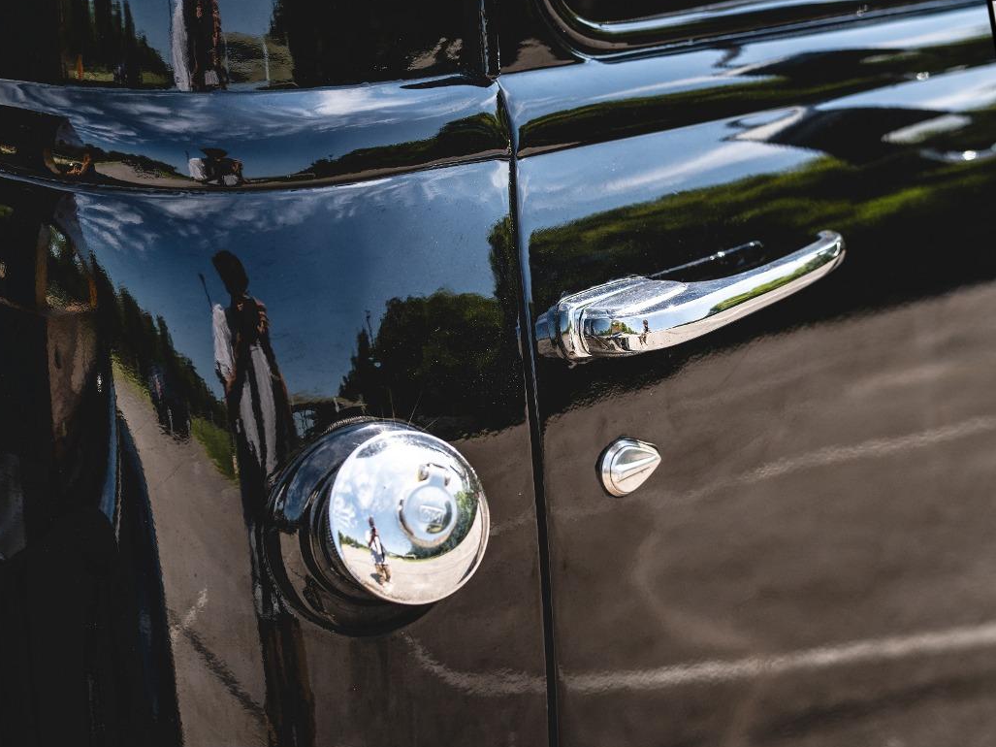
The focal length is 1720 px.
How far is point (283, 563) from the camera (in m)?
0.675
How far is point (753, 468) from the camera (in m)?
0.830
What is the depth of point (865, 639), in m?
0.912
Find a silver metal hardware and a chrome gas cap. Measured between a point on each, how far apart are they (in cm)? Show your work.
Silver metal hardware: pixel (674, 306), depth ≈ 74.4 cm
Chrome gas cap: pixel (407, 517), depth ≈ 66.6 cm
Offset across the image ≈ 13.9 cm
Depth offset = 74.4 - 66.6 = 7.8 cm
Distance = √(offset across the image² + depth offset²) = √(13.9² + 7.8²) = 15.9 cm
